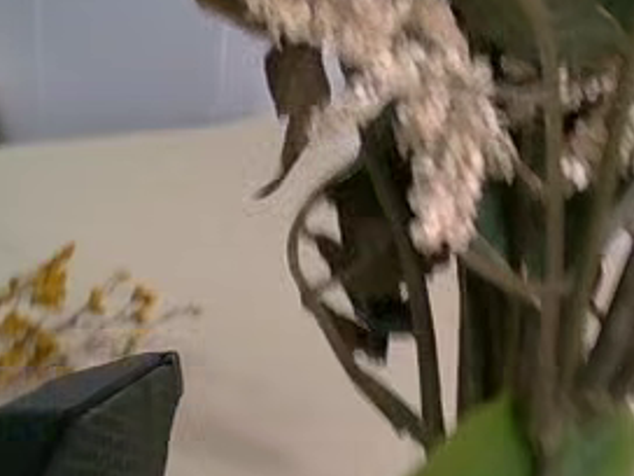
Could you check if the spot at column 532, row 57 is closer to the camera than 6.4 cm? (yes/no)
no
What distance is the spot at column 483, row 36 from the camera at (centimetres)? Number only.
11.4
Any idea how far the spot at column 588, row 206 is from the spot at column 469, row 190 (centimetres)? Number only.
1.8
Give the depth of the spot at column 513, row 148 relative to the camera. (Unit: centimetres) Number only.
11.6
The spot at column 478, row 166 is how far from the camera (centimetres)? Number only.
11.1
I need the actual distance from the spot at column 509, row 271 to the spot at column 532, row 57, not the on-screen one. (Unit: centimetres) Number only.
2.7
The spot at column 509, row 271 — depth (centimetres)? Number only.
12.0
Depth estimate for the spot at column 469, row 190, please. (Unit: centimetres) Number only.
11.1
